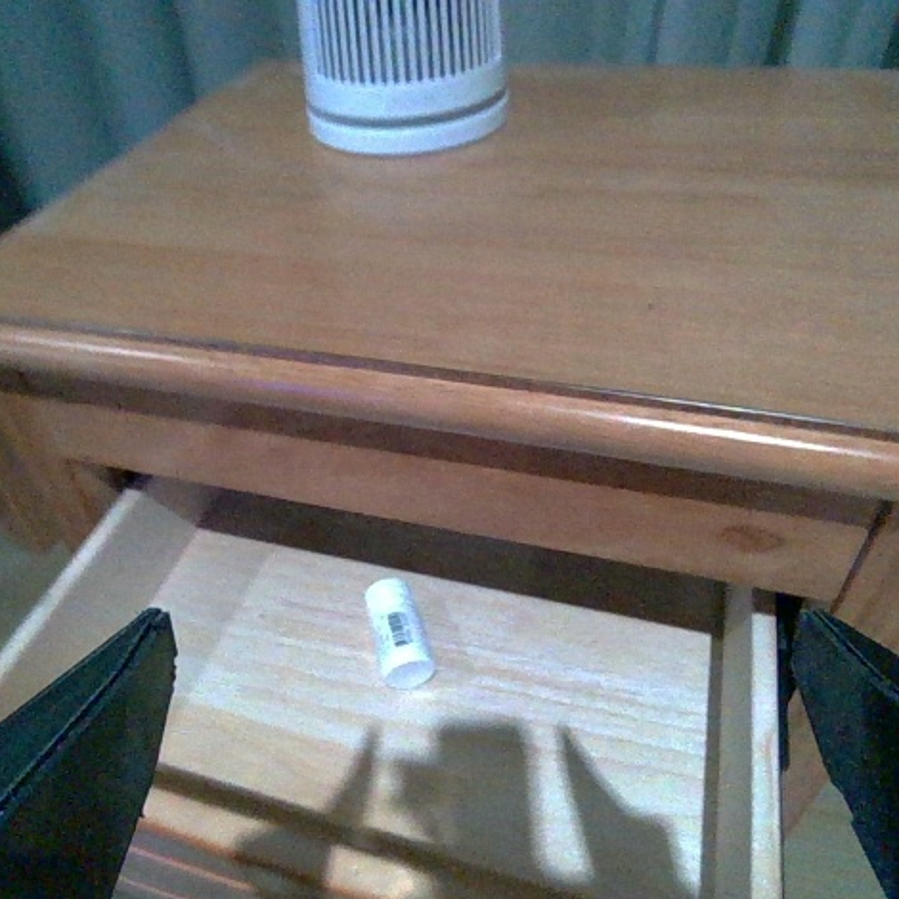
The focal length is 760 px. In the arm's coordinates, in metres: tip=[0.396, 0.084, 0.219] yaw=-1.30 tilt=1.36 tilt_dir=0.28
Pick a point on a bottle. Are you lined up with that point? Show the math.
Bottle: pixel (400, 630)
Where the gripper would land if lowered straight down: (466, 852)
Error right in the picture: about -0.025 m
Error up in the picture: about 0.187 m
Picture right, in the arm's axes = (cos(yaw), sin(yaw)) = (cos(-1.30), sin(-1.30)) = (0.267, -0.964)
Picture up, in the arm's axes = (-sin(yaw), cos(yaw)) = (0.964, 0.267)
Move = error right * picture right + error up * picture up = -0.025 * (0.267, -0.964) + 0.187 * (0.964, 0.267) = (0.174, 0.074) m
New position = tip + move = (0.396, 0.084) + (0.174, 0.074) = (0.570, 0.158) m
Distance to move = sqrt(0.174^2 + 0.074^2) = 0.189 m
Lined up (within 0.02 m)? 0.189 >= 0.02, so no
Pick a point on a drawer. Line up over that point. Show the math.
Drawer: pixel (609, 689)
Where the gripper would land if lowered straight down: (466, 852)
Error right in the picture: about 0.087 m
Error up in the picture: about 0.163 m
Picture right, in the arm's axes = (cos(yaw), sin(yaw)) = (cos(-1.30), sin(-1.30)) = (0.267, -0.964)
Picture up, in the arm's axes = (-sin(yaw), cos(yaw)) = (0.964, 0.267)
Move = error right * picture right + error up * picture up = 0.087 * (0.267, -0.964) + 0.163 * (0.964, 0.267) = (0.180, -0.040) m
New position = tip + move = (0.396, 0.084) + (0.180, -0.040) = (0.576, 0.044) m
Distance to move = sqrt(0.180^2 + (-0.040)^2) = 0.184 m
Lined up to begin with (within 0.02 m)? 0.184 >= 0.02, so no
